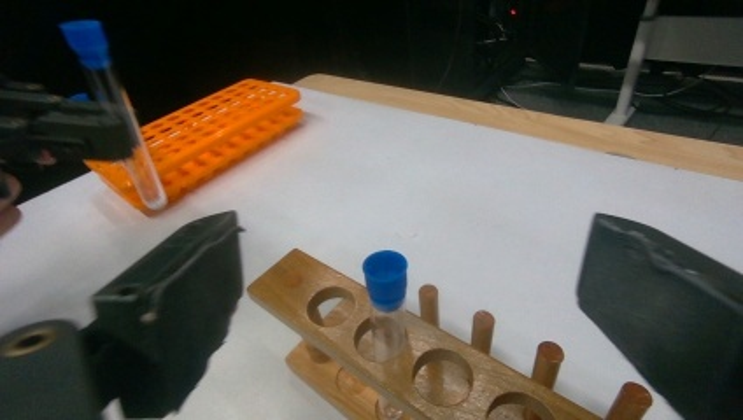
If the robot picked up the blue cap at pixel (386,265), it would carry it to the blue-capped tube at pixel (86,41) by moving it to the left in the frame.
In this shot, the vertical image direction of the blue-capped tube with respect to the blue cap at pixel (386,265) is up.
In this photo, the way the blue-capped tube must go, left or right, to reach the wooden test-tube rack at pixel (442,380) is right.
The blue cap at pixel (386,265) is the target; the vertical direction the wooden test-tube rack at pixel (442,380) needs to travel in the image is up.
